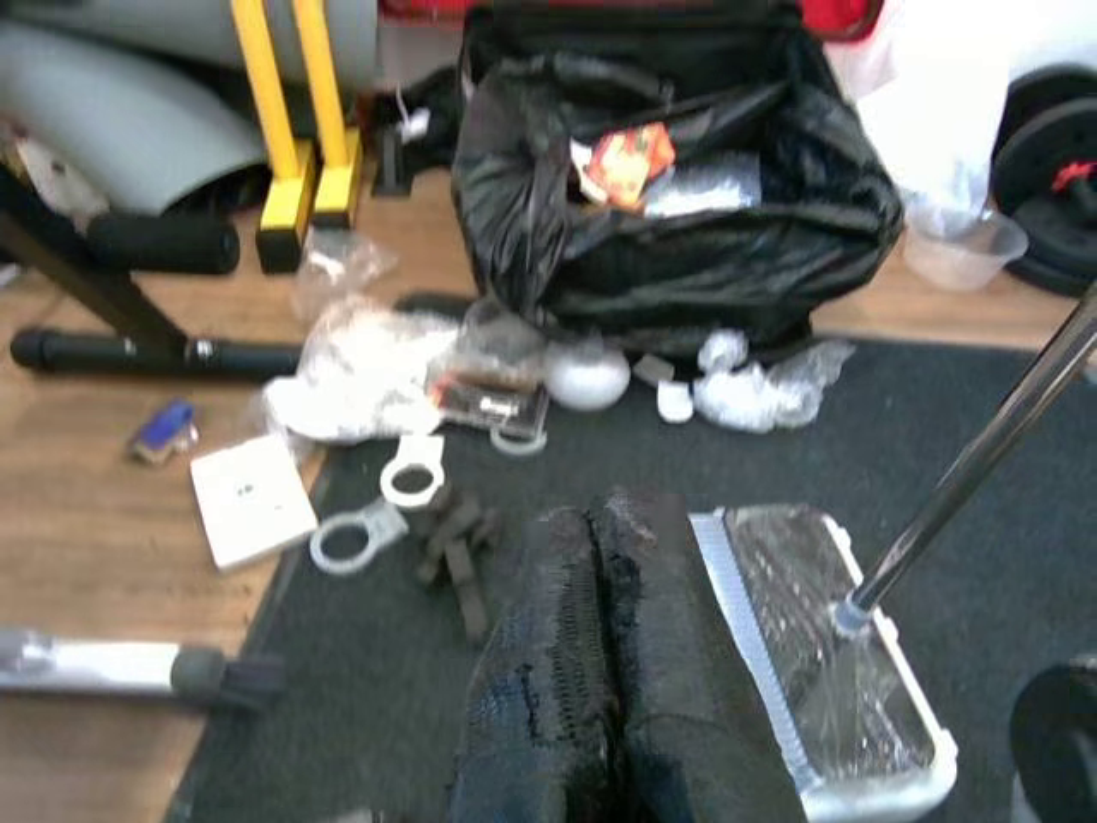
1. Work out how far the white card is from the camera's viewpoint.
Roughly 674 mm from the viewpoint.
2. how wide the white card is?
96 mm or so.
